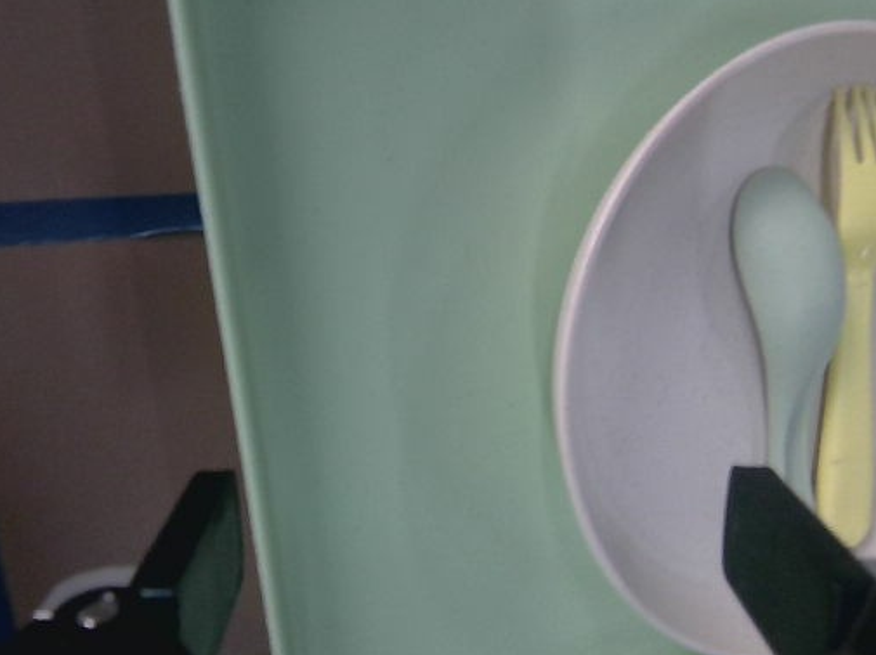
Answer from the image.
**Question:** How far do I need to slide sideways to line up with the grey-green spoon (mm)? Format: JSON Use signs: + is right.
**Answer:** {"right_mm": 92}

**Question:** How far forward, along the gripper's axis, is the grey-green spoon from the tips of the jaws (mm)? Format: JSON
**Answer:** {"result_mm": 90}

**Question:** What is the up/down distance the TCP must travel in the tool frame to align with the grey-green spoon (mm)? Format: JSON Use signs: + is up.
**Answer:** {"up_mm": 40}

